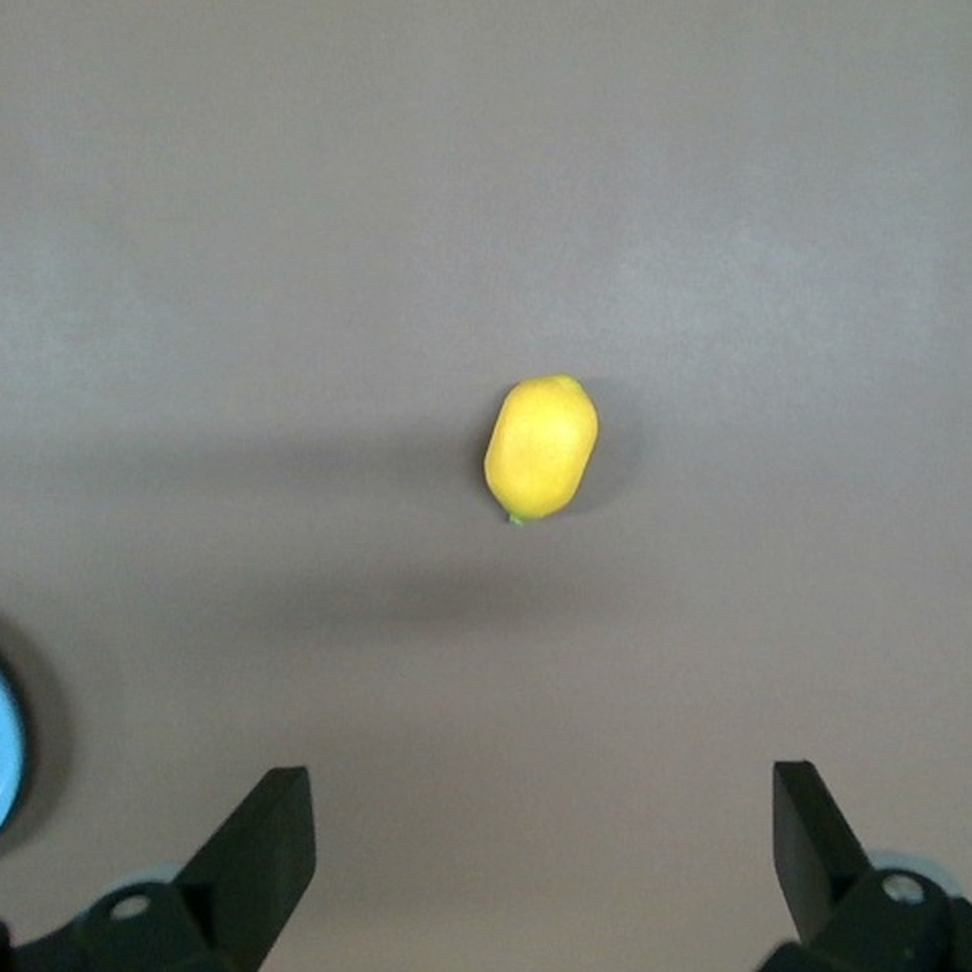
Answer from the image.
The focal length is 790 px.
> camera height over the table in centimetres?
49.7 cm
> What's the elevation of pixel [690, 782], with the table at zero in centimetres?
0.0 cm
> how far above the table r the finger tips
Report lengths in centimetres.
34.5 cm
